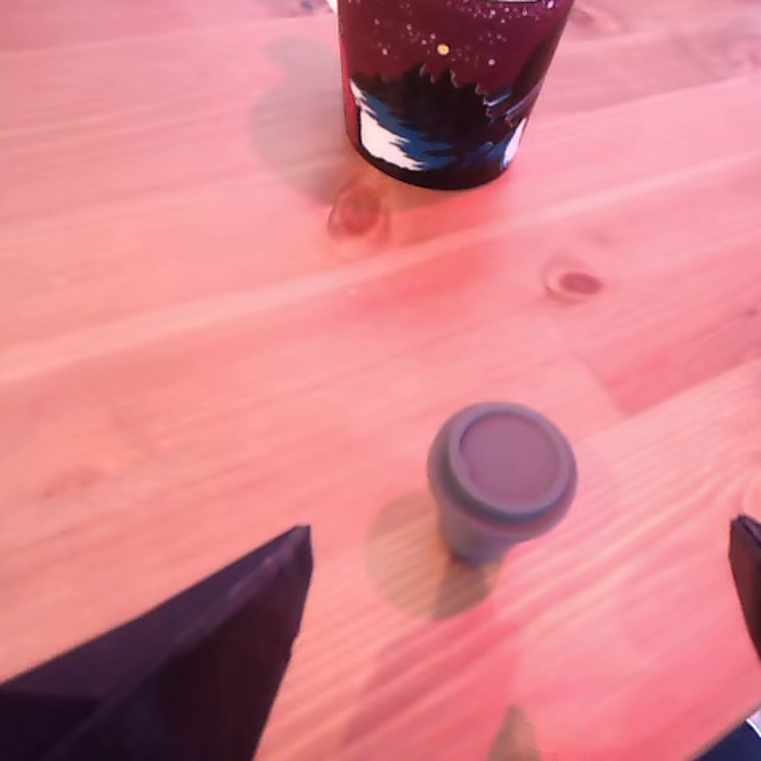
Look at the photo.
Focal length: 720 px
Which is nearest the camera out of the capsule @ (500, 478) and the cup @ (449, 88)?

the capsule

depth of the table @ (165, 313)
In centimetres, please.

22.2 centimetres

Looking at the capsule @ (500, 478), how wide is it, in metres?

0.035 metres

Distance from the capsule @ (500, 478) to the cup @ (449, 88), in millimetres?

139 millimetres

